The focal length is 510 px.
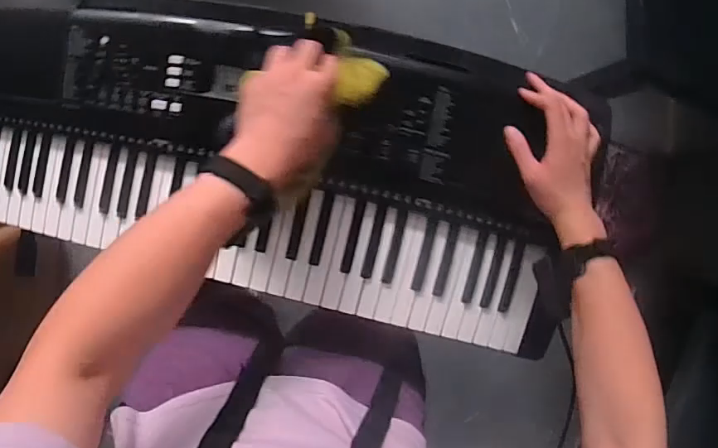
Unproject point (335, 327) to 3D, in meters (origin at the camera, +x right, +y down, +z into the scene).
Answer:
(-0.037, 0.175, 0.858)

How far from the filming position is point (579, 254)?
0.52 metres

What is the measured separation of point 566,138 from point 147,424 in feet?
1.90

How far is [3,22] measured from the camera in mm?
547

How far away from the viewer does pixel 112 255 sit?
350 millimetres

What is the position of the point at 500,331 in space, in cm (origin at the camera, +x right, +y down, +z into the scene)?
(19.6, 13.8, 65.9)

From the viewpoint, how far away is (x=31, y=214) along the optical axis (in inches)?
23.97

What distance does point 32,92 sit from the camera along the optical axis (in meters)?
0.57

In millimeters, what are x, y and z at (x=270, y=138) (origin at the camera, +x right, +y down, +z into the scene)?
(-80, -79, 458)

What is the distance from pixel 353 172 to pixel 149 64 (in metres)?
0.28

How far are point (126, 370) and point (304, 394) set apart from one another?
24.0 cm

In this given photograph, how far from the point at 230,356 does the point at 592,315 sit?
0.43 m

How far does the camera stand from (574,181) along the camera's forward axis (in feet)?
1.78

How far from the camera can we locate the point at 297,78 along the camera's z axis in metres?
0.48

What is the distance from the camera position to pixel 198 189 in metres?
0.40

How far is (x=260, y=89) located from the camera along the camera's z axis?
1.597 feet
